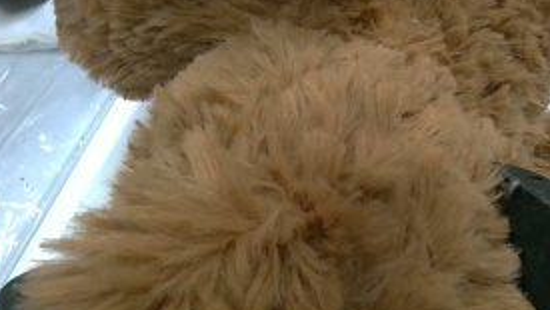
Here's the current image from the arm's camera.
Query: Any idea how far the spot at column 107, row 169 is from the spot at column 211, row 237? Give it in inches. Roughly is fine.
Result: 8
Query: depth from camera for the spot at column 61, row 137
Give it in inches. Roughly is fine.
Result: 11
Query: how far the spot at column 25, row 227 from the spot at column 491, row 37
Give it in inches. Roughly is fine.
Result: 10
